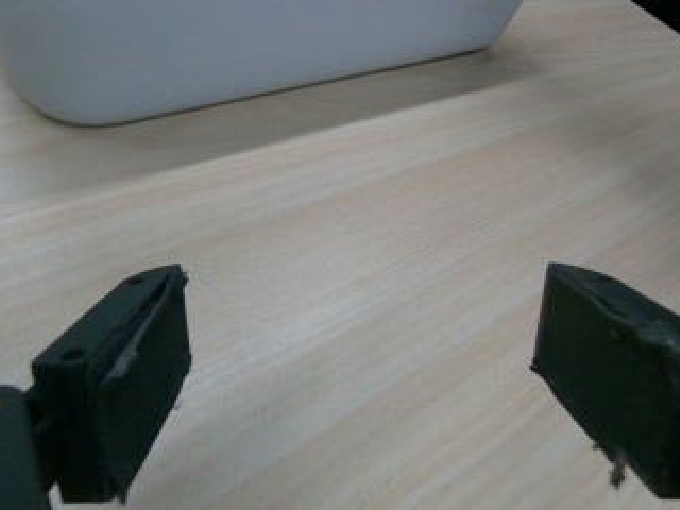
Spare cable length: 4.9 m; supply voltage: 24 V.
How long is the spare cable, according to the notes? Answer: The spare cable is 4.9 m long.
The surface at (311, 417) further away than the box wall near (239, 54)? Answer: no
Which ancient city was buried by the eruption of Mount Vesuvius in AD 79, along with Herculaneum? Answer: Pompeii was buried along with Herculaneum.
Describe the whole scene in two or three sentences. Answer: Two dark gripper jaws, worn and frayed at the edges, reach in from the left and right over a pale wood-grain surface. The space between them is empty. Behind them is the lower part of a smooth, light grey or white object with rounded corners, casting a soft shadow.
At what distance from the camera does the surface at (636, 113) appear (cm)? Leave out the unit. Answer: 34.2
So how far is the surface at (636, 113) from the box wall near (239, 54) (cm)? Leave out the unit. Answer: 29.9
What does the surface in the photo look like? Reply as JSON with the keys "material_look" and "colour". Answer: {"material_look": "wood grain", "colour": "light beige"}
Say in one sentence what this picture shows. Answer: It shows an open gripper with dark jaws above a light wood-patterned surface, with part of a pale, rounded object at the top.
